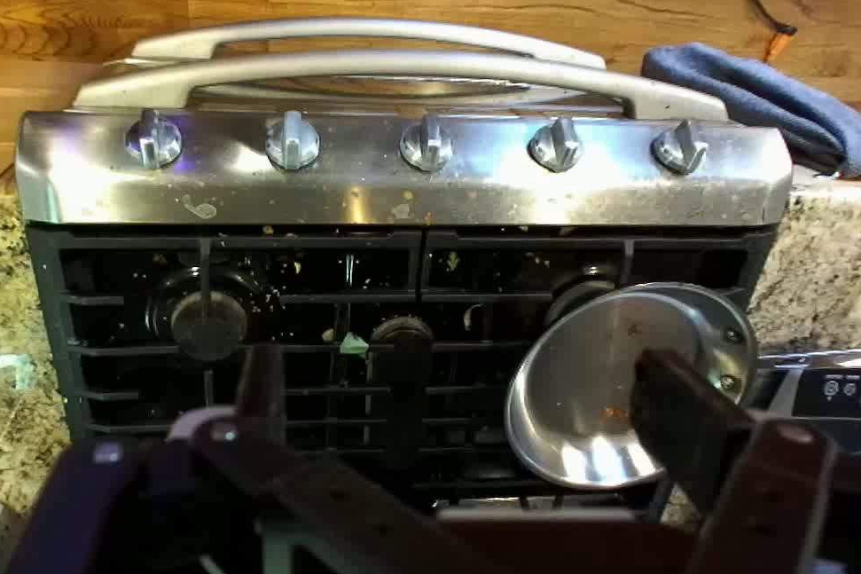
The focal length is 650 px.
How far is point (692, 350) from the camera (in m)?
0.719
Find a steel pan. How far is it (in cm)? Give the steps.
Position in the image: (611, 388)
Edges: (530, 468), (719, 297)
Apparent span = √((719 − 530)² + (468 − 297)²) = 255 px
Real span ≈ 27.0 cm
Distance from the camera = focal length × real span / apparent span = 650 × 27.0 / 255 = 68.8 cm
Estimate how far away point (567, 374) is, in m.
0.737
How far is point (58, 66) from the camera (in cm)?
78.3
